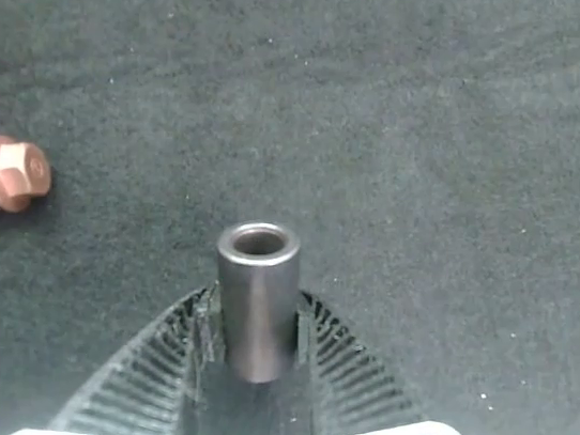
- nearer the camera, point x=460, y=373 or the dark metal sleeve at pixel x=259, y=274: The dark metal sleeve at pixel x=259, y=274.
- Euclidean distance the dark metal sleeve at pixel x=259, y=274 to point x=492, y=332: 84 mm.
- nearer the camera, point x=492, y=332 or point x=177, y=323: Point x=177, y=323.
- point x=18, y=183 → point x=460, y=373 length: 139 mm.
